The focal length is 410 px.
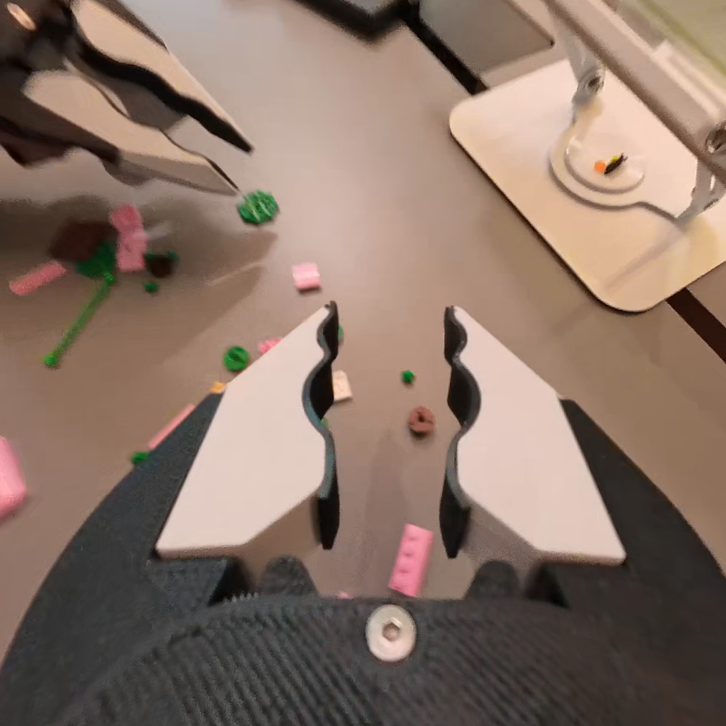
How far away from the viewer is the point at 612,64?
0.174m

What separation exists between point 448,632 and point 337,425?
8.13 inches

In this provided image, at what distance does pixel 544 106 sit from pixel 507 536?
1.290ft

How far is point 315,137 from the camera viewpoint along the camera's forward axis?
0.337 m

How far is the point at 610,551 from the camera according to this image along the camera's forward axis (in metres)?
0.061

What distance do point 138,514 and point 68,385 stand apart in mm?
245

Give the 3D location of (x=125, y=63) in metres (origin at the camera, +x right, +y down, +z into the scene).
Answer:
(-0.127, -0.164, 0.230)

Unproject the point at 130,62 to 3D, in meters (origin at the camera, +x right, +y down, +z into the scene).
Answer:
(-0.124, -0.165, 0.229)

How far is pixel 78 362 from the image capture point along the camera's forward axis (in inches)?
10.90

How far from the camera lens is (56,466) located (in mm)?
255

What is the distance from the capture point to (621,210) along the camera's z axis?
0.297 meters

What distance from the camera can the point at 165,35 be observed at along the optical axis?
0.384 m

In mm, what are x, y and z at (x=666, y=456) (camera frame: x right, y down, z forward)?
(185, 56, 239)

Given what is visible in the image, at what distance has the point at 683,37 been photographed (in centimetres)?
15.1

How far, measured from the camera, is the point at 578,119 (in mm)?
324

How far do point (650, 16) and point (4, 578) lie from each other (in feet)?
1.327
